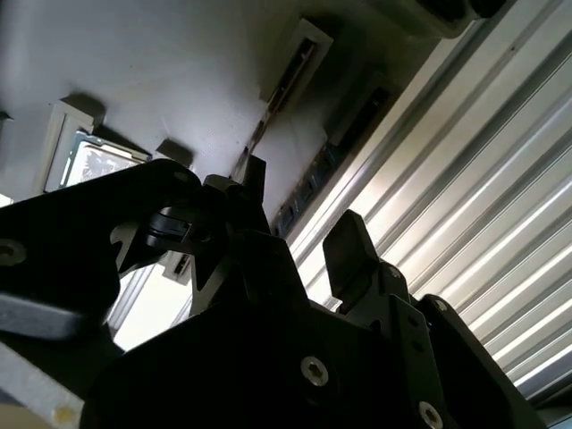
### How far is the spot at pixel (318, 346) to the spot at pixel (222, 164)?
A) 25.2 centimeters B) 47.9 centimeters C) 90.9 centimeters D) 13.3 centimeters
D

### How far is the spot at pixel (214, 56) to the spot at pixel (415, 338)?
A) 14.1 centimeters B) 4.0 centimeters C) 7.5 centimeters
A

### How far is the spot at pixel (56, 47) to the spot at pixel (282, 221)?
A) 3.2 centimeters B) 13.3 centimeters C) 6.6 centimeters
B

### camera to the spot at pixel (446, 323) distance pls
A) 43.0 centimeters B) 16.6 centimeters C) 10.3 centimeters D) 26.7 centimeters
C

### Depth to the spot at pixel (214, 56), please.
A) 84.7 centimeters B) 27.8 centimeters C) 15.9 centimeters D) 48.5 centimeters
C

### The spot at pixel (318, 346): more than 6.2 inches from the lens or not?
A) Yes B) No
B

